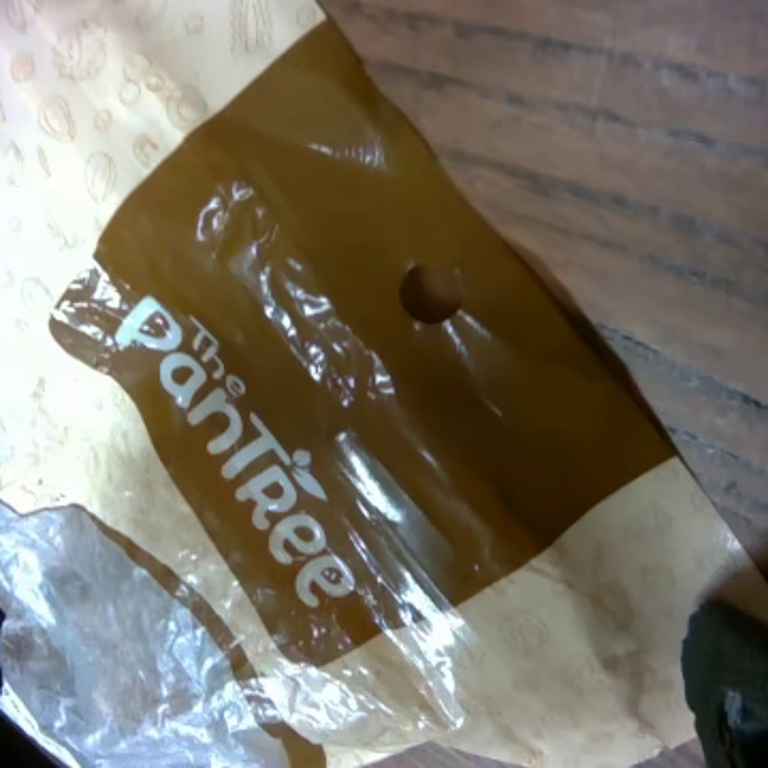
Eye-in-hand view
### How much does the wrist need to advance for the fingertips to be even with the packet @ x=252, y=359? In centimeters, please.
2 cm.

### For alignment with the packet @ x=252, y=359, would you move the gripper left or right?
Left.

